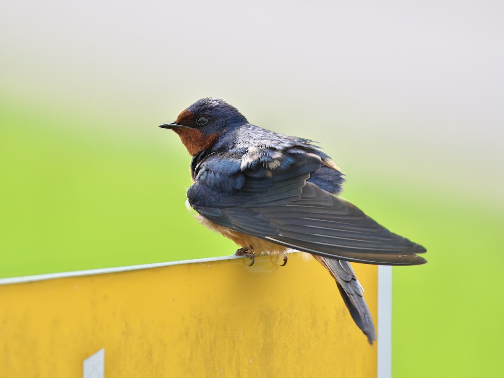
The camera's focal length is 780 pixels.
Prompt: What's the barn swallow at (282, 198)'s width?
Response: approximately 5.9 centimeters

